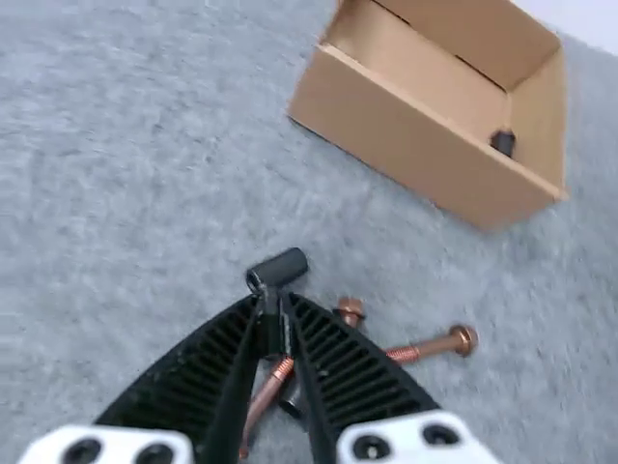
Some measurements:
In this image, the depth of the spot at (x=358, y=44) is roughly 0.36m.
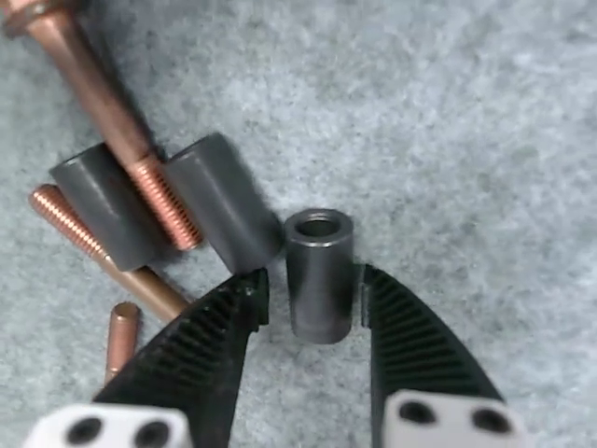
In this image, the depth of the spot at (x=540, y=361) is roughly 0.13m.
